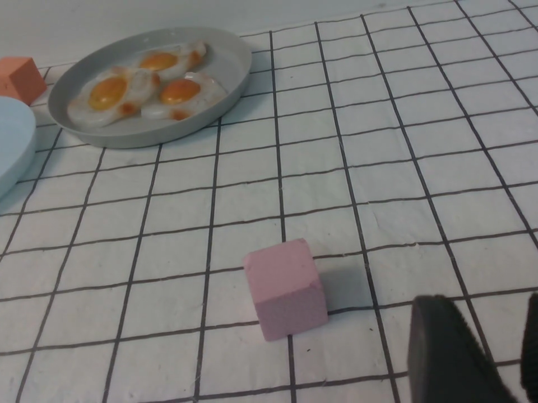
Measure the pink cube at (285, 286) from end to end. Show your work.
Physical size ≈ 4.7 cm
Opposite edges: (273, 246), (299, 332)
Apparent size = √((299 − 273)² + (332 − 246)²) = 90 px
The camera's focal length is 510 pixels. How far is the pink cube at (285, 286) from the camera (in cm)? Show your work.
Distance from the camera = focal length × physical size ÷ apparent size = 510 × 4.7 ÷ 90 = 26.6 cm
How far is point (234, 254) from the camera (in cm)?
31.8
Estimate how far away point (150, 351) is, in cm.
27.7
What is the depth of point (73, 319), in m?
0.300
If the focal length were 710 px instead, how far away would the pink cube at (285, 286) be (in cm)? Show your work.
Distance from the camera = focal length × physical size ÷ apparent size = 710 × 4.7 ÷ 90 = 37.1 cm
